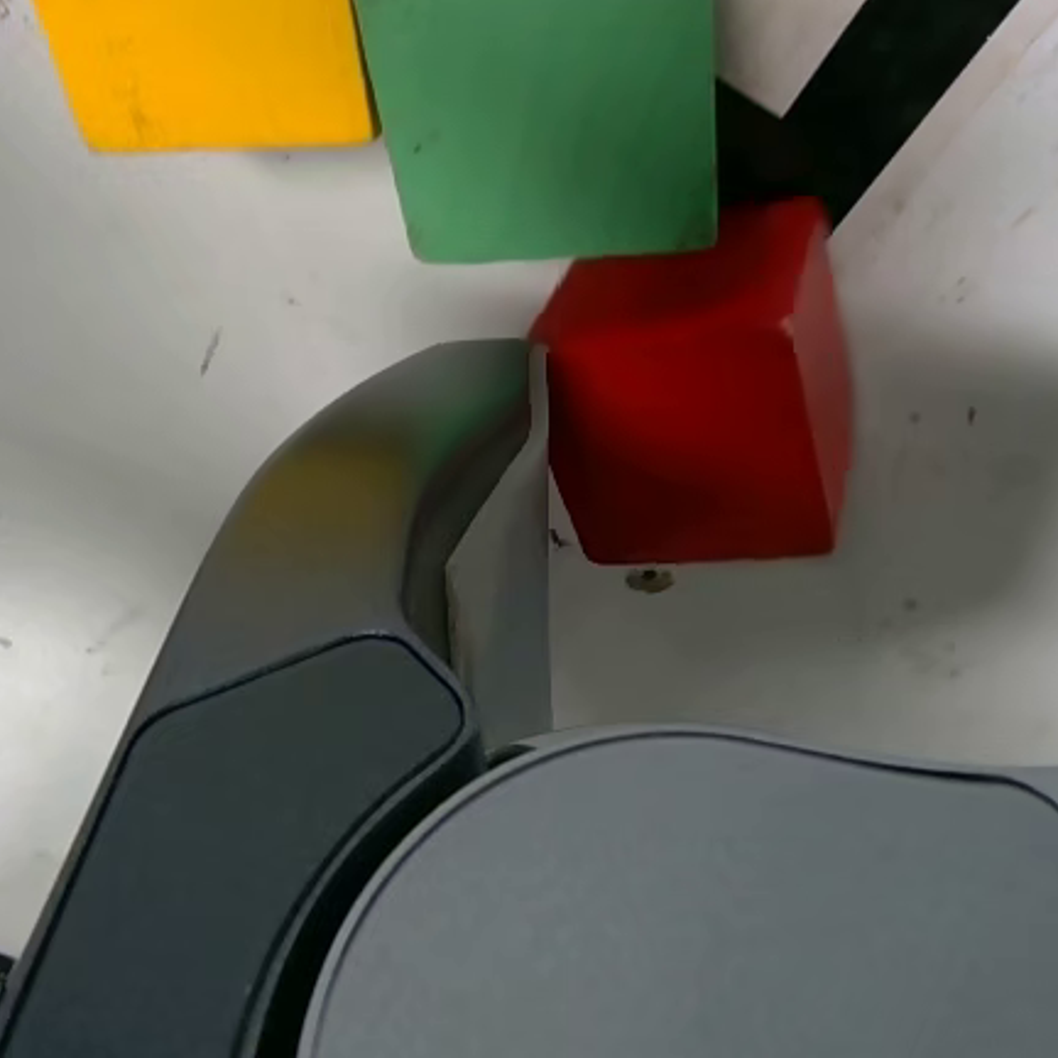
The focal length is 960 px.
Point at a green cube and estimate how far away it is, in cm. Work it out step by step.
Location: (537, 15)
Edges: (371, 77), (713, 61)
Apparent span = sqrt((713 - 371)**2 + (77 - 61)**2) = 342 px
Physical span ~ 3.8 cm
Depth = focal length * physical span / apparent span = 960 * 3.8 / 342 = 10.7 cm
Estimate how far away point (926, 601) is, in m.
0.195
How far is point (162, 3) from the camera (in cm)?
10.8
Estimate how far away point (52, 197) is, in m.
0.167
